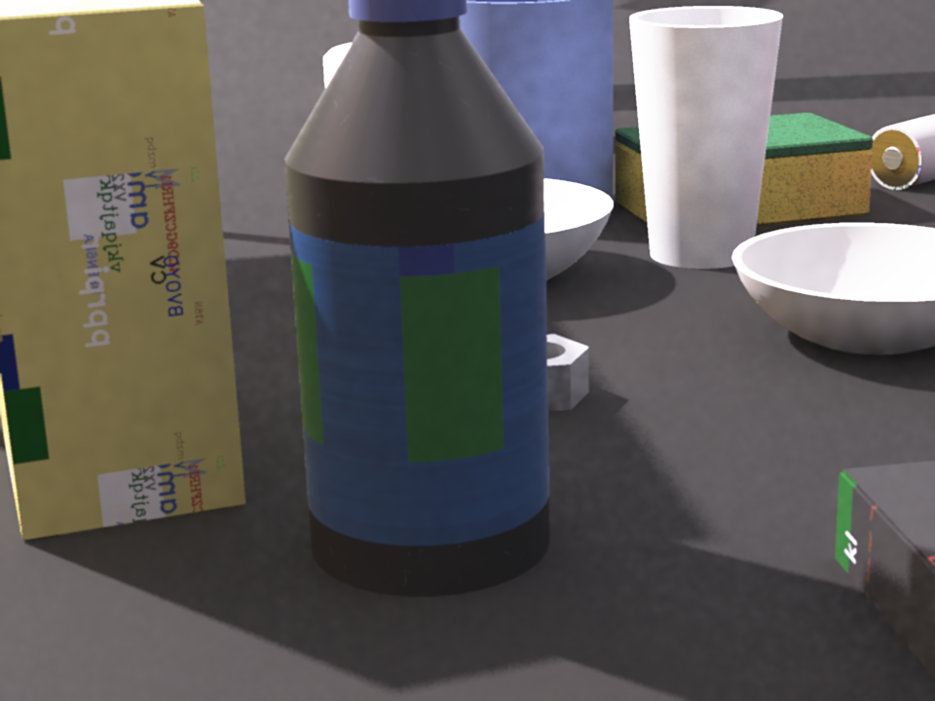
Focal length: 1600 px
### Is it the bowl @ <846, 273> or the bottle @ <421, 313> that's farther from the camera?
Depth comparison of the bowl @ <846, 273> and the bottle @ <421, 313>: the farther is the bowl.

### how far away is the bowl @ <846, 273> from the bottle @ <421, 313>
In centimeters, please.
The vector from the bottle @ <421, 313> to the bowl @ <846, 273> has a length of 29.9 cm.

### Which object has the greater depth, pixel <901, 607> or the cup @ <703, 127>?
Looking at pixel <901, 607> and the cup @ <703, 127>, the one further back is the cup @ <703, 127>.

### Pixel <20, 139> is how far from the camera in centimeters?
From the viewpoint of this photo, pixel <20, 139> is 42.8 cm away.

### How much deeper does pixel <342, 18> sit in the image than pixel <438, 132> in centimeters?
Compared with pixel <438, 132>, pixel <342, 18> is farther from the lens by 114.5 cm.

